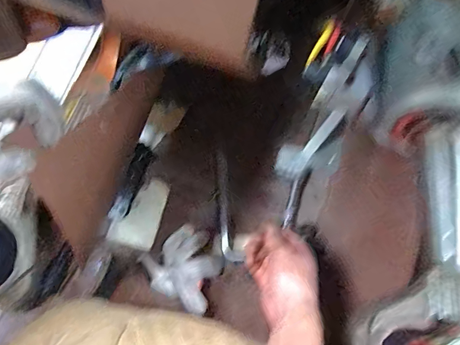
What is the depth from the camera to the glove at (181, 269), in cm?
62.3
